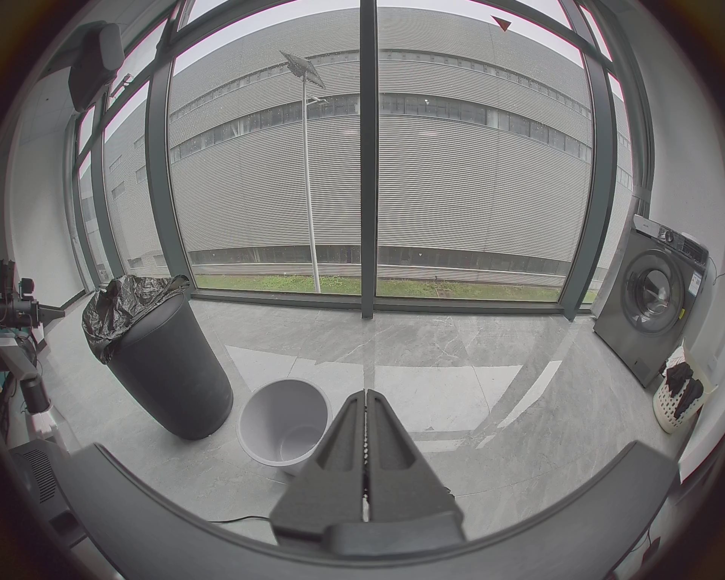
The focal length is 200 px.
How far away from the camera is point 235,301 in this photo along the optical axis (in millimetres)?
1282

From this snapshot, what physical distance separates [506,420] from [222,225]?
5.870ft

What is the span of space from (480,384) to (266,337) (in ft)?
3.459

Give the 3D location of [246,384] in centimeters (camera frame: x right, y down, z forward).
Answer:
(-49.2, 39.5, 70.3)

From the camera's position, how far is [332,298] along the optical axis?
1.241 m

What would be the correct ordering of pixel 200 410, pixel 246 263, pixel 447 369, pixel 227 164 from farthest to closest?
pixel 246 263, pixel 227 164, pixel 447 369, pixel 200 410

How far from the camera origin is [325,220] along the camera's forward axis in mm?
1037

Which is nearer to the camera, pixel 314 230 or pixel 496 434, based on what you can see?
pixel 496 434

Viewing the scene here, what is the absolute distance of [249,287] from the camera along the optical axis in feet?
4.330

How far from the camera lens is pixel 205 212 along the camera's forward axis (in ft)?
3.437

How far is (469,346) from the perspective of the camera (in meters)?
0.883

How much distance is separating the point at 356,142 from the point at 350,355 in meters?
1.020

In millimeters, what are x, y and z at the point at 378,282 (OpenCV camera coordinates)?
(96, -49, 1182)

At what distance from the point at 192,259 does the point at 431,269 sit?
1759 millimetres

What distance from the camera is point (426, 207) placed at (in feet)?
3.064

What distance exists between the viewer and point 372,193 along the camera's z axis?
31.87 inches

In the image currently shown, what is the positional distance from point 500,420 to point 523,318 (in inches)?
31.41

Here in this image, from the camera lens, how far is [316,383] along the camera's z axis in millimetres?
729

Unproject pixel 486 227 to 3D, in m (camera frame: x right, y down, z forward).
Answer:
(0.684, -0.345, 0.941)

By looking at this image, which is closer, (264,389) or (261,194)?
(264,389)

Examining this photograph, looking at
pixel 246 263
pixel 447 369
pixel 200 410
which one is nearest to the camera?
pixel 200 410

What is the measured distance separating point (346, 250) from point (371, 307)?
352 mm

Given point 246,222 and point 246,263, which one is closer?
point 246,222
